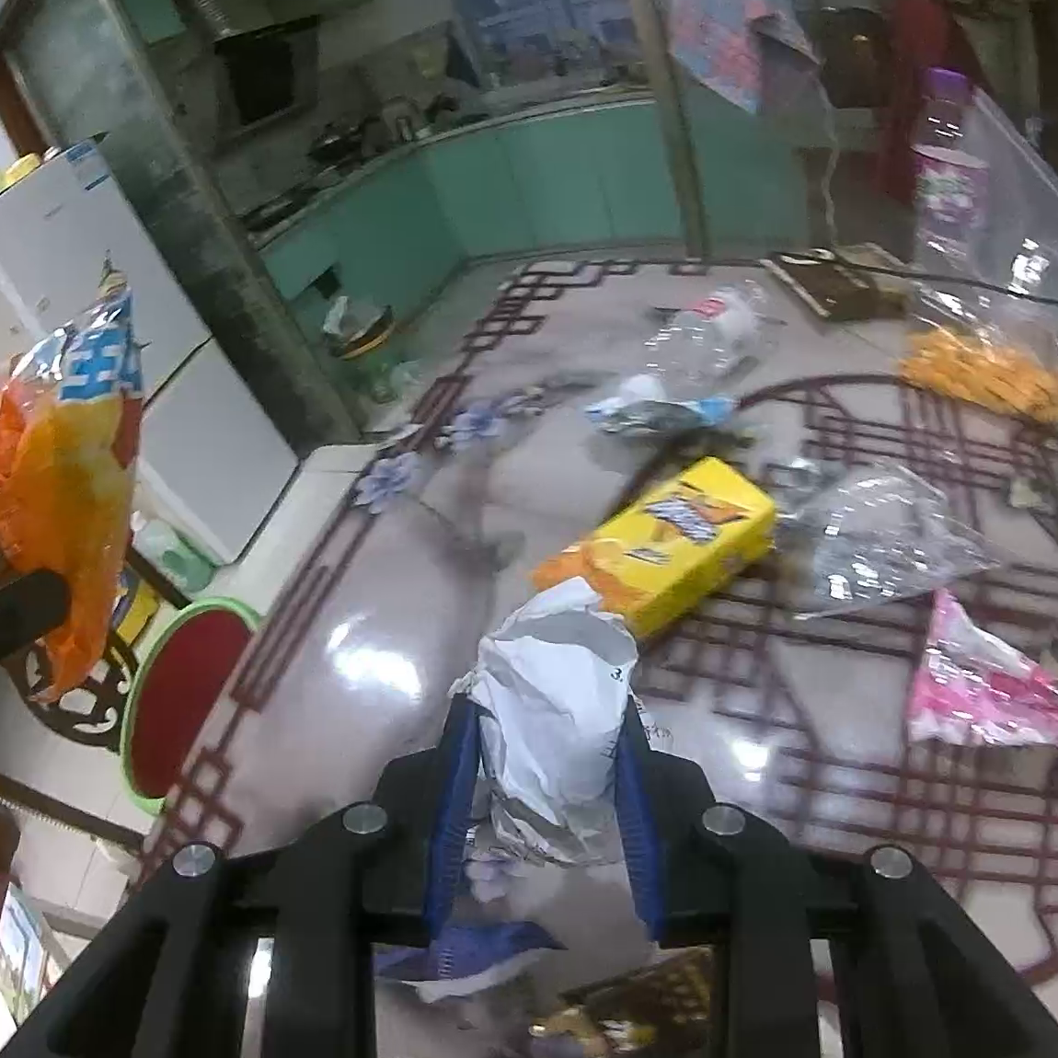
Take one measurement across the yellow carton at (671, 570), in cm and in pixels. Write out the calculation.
Physical size ≈ 6.7 cm
Endpoints: (627, 506), (697, 606)
Size in pixels = √((697 - 627)² + (606 - 506)²) = 122 px
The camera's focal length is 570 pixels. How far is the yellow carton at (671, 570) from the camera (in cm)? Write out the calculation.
Distance = focal length × physical size / size in pixels = 570 × 6.7 / 122 = 31.3 cm
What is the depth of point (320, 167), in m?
2.032
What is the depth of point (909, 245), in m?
0.745
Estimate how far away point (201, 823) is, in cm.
30.8
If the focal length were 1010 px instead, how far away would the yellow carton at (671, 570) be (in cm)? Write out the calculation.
Distance = focal length × physical size / size in pixels = 1010 × 6.7 / 122 = 55.5 cm
